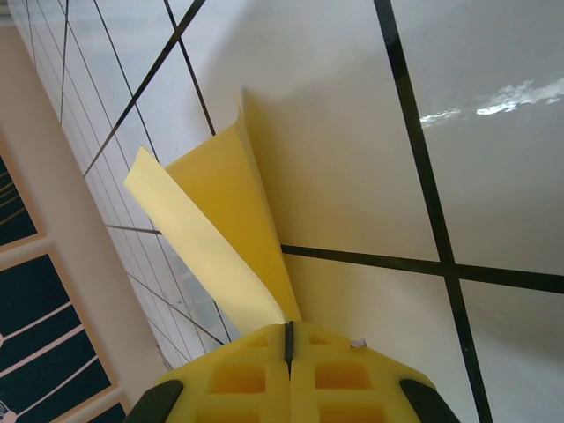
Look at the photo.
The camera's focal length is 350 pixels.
Need to know how much deeper point (85, 321) is than point (235, 85). I need it in mm.
approximately 562mm
Who's farther from the camera here, point (305, 170) or point (129, 331)?
point (129, 331)
Say the depth of point (174, 135). I need it in mm.
approximately 198mm
